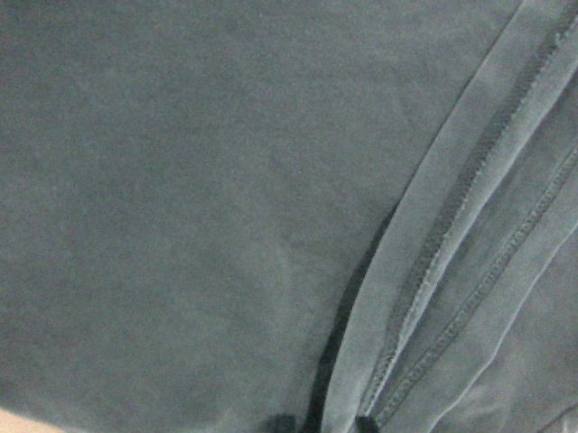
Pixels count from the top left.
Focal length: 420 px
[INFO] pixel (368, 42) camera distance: 0.163 m
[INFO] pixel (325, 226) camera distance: 0.165 m
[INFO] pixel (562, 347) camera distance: 0.182 m
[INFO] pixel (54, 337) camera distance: 0.144 m
